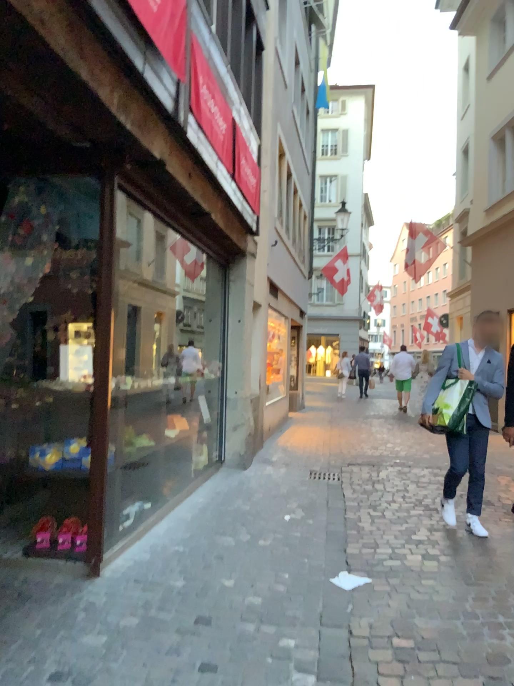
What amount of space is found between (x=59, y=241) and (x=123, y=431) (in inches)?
59.9

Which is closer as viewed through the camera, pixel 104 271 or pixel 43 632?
pixel 43 632

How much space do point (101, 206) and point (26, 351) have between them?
1205 mm

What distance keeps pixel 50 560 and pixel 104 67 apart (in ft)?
9.39

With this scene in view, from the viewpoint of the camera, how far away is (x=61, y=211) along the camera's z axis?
3.95 meters

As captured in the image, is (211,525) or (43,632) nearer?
(43,632)

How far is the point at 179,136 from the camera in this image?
3982 mm

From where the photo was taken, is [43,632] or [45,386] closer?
[43,632]

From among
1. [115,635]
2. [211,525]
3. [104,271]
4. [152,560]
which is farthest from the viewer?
[211,525]

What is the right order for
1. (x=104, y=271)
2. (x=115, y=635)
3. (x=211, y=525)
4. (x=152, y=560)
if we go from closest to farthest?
(x=115, y=635)
(x=104, y=271)
(x=152, y=560)
(x=211, y=525)

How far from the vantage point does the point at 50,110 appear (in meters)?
2.81

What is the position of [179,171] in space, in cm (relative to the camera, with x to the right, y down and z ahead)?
(-55, -118, 415)

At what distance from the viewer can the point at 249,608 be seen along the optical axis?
3.07m

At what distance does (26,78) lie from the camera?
2500 millimetres

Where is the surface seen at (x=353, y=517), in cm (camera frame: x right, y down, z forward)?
(83, 154, 487)

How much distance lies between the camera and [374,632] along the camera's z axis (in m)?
2.83

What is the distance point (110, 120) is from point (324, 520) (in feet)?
11.3

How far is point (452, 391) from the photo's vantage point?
4441 mm

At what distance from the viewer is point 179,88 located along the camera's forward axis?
3.59 metres

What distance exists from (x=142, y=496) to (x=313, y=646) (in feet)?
7.40

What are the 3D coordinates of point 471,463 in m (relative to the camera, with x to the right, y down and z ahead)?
(1.69, 1.00, 4.49)

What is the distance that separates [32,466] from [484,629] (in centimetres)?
271

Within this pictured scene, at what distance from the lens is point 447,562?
3811mm
